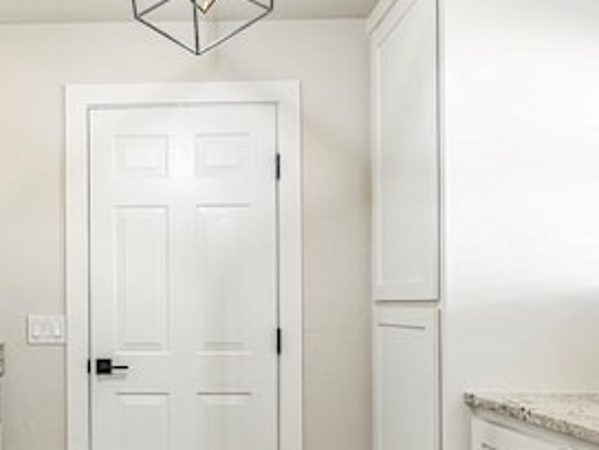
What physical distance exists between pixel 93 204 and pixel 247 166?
68 cm

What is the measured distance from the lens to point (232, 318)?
9.04 feet

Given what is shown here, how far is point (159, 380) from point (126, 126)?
3.58 feet

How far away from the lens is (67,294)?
8.56 feet

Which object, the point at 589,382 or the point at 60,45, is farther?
the point at 60,45

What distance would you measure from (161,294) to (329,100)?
1.08 metres

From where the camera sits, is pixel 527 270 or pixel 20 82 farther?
pixel 20 82

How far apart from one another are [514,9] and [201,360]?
5.39ft

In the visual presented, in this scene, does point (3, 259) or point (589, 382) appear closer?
point (589, 382)

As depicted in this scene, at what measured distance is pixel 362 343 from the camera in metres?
2.82

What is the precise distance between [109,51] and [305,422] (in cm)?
177

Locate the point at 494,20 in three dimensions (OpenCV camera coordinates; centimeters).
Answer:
(56, -61, 229)

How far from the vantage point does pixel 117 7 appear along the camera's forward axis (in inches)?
105

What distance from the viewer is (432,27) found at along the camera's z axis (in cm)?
233

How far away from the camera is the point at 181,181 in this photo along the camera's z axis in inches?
110

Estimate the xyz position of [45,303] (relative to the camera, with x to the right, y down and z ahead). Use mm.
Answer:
(-1074, 325, 2602)

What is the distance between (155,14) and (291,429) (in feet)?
6.00

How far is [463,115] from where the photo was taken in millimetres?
2233

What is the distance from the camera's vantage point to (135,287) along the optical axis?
2.69m

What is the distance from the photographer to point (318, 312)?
9.24 feet

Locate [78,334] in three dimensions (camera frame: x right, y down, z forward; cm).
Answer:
(-93, 45, 260)
